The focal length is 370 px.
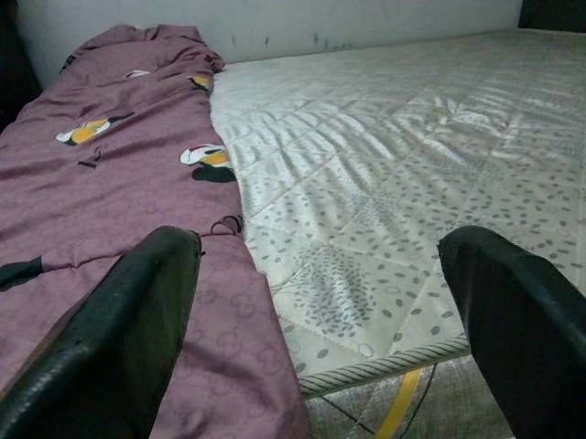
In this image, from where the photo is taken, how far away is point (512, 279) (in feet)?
0.237

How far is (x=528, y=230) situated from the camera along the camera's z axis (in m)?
0.339

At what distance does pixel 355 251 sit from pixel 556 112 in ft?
1.634

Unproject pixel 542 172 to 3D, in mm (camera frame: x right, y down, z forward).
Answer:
(290, -50, 431)

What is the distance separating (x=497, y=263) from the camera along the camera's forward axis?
7.7cm

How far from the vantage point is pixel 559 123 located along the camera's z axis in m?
0.562

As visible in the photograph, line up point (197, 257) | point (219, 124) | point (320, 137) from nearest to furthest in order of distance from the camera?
1. point (197, 257)
2. point (320, 137)
3. point (219, 124)

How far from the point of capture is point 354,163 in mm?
503

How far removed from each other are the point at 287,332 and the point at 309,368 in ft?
0.110

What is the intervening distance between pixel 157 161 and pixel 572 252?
1.541 feet

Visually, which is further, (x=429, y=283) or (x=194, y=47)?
(x=194, y=47)

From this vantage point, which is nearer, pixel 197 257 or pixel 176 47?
pixel 197 257

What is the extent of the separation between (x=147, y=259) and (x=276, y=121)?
2.132 feet

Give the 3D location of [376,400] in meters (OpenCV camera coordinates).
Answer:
(0.051, 0.112, 0.226)

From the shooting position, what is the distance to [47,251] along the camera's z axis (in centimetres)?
33.6

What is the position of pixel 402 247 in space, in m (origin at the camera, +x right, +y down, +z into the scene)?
(0.099, 0.029, 0.336)

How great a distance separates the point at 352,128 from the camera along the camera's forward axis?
2.041 feet

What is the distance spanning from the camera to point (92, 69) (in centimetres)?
103.1

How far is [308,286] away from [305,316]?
1.29 inches

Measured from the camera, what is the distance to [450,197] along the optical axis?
40.4 cm

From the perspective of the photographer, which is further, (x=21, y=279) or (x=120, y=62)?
(x=120, y=62)

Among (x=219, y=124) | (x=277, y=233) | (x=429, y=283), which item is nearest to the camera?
(x=429, y=283)

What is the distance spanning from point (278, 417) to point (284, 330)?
70mm
